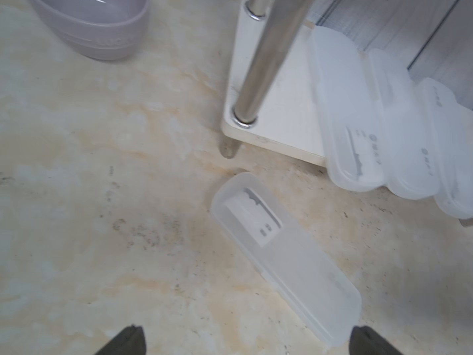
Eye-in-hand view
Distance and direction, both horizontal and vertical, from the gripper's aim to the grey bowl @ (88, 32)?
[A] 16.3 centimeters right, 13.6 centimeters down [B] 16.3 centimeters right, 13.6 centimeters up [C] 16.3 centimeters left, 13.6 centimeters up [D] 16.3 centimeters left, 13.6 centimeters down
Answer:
C
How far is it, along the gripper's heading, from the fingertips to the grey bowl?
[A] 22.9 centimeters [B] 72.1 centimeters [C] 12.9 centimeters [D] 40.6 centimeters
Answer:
A
